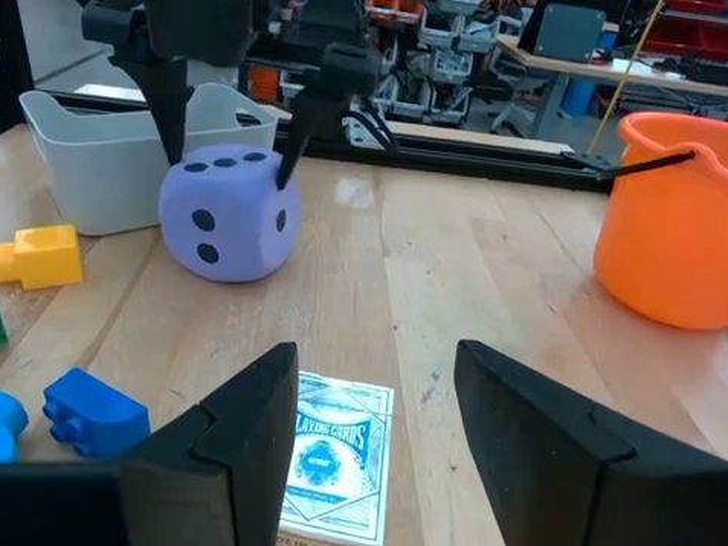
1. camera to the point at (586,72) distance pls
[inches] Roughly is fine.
~77in.
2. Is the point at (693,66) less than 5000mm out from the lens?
Yep.
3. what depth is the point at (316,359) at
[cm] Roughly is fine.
~31cm.
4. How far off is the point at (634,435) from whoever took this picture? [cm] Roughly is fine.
~7cm.
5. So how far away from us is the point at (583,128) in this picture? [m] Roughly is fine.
~3.61m.
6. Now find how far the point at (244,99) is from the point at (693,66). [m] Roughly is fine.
~2.32m.
